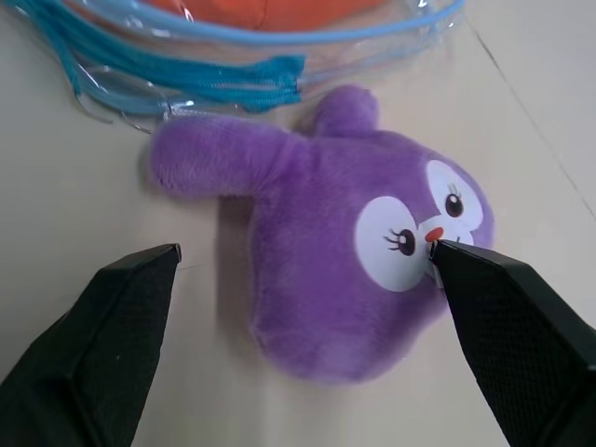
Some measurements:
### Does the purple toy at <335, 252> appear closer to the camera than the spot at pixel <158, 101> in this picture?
yes

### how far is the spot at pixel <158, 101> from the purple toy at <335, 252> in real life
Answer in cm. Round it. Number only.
9

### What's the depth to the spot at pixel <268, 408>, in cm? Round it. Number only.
13

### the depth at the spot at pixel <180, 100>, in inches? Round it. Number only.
6

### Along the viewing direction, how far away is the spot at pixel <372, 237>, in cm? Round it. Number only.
11

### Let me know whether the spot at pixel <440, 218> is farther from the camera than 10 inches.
no

